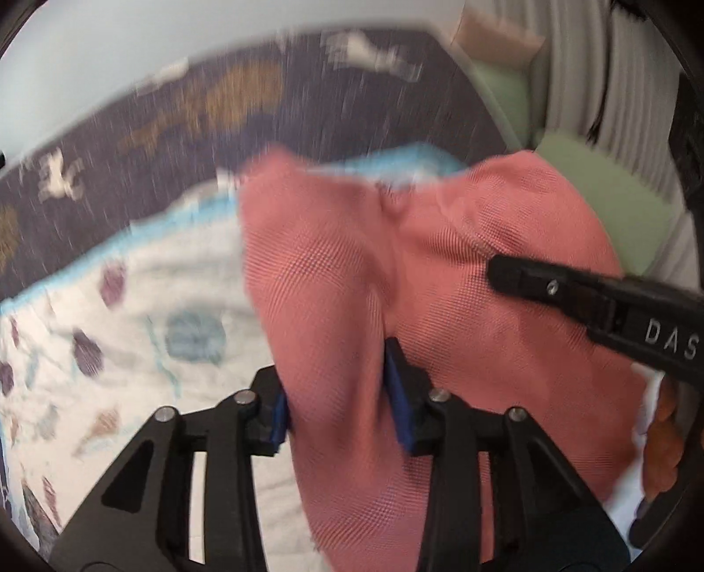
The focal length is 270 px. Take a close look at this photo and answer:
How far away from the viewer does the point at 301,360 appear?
0.096 m

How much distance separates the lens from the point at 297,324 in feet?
0.333

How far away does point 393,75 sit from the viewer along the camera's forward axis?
550mm

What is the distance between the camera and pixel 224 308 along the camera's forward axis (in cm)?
37.3

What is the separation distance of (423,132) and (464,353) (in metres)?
0.575

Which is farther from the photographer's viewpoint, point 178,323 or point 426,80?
point 426,80

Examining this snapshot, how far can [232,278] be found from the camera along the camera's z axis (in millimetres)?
384

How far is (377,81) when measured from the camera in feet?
1.781

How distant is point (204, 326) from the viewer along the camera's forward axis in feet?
1.189

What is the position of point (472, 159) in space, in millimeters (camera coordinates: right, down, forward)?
(323, -289, 560)

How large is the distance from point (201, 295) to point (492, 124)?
0.814 metres

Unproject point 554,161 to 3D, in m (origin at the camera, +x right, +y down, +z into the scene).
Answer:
(0.709, -0.387, 0.623)

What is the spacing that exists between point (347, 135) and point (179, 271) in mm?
424

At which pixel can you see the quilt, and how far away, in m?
(131, 352), 0.321 m

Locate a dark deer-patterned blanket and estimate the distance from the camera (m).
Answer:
(307,110), 0.514 m

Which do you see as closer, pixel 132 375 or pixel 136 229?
pixel 132 375

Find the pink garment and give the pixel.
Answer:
(352, 281)

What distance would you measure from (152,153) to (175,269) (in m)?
0.322

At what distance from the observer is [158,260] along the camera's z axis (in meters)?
0.376

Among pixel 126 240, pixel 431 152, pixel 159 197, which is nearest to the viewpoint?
pixel 126 240
